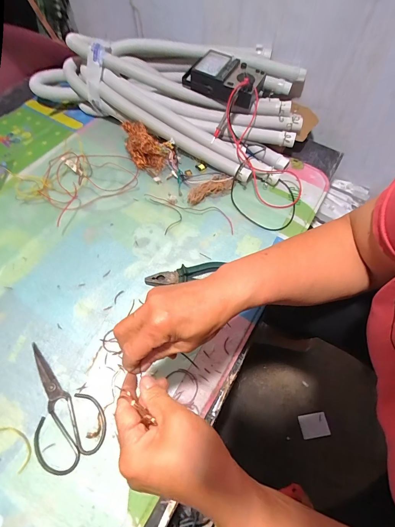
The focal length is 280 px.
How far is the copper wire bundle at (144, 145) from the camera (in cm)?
67.5
